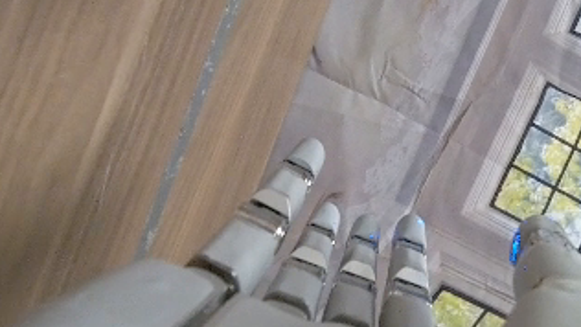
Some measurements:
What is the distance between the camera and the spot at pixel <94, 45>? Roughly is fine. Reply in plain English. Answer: Seen from the camera, the spot at pixel <94, 45> lies at a depth of 20 centimeters.
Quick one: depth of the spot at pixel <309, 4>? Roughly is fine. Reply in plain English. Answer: Relative to the camera, the spot at pixel <309, 4> sits at a depth of 47 centimeters.
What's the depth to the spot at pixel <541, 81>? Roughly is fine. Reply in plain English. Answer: The distance from the camera to the spot at pixel <541, 81> is 49 centimeters.
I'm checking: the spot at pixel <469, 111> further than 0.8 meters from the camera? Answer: no
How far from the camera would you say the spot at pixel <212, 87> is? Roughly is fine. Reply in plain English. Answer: The spot at pixel <212, 87> lies at roughly 32 centimeters from the camera.
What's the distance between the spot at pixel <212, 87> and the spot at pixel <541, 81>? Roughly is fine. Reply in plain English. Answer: Between the spot at pixel <212, 87> and the spot at pixel <541, 81>, the distance is 41 centimeters.
